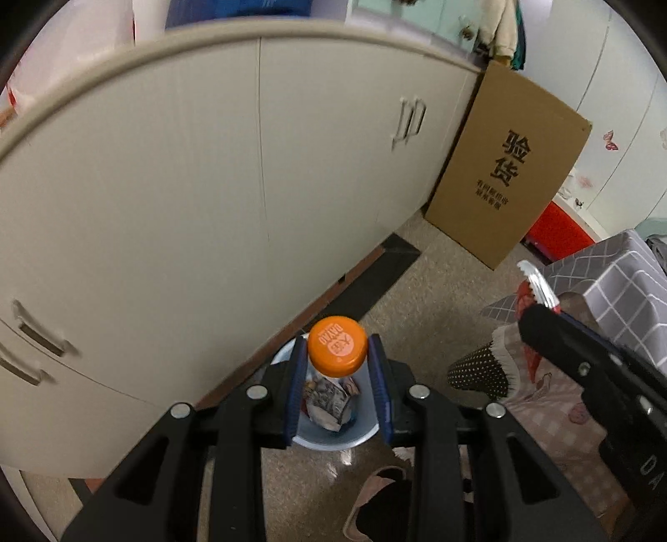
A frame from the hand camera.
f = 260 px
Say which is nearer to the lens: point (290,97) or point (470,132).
I'd say point (290,97).
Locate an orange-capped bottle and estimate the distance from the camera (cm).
(337,351), 11.1 cm
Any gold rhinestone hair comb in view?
No
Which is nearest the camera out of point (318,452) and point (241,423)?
Point (241,423) sits closer.
